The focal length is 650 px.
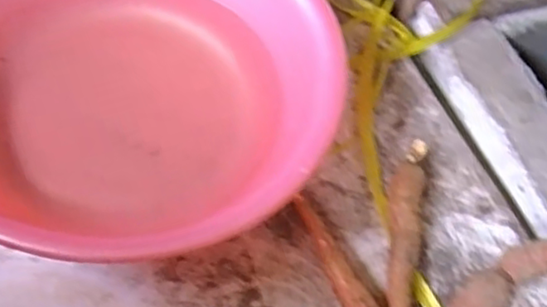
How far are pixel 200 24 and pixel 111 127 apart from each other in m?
0.154

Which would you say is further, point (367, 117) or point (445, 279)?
point (367, 117)

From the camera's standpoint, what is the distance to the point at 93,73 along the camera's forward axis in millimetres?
672

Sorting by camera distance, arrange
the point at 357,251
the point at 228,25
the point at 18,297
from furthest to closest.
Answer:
the point at 228,25
the point at 357,251
the point at 18,297

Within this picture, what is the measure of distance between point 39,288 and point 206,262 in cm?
15.5

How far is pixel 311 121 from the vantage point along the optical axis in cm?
58.3

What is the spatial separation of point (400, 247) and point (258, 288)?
13.5cm

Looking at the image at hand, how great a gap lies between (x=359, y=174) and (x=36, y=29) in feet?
1.222

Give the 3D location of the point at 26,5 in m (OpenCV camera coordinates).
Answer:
(-0.268, -0.161, 0.678)

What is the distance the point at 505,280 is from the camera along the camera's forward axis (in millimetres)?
613

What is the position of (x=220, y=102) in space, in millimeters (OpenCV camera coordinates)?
(-56, -52, 660)

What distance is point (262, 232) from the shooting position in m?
0.617

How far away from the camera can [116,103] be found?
65.9 cm

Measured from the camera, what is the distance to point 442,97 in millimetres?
774

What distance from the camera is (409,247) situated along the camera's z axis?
1.988 ft

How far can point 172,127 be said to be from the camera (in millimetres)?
650

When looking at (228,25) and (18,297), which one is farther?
(228,25)

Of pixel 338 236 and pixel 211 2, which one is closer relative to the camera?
pixel 338 236

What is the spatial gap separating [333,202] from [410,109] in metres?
0.152

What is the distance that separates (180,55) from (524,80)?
1.256ft

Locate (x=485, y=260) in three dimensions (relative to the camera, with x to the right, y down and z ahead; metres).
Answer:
(0.200, 0.104, 0.649)

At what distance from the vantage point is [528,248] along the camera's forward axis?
2.028 ft

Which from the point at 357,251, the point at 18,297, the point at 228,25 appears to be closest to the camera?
the point at 18,297
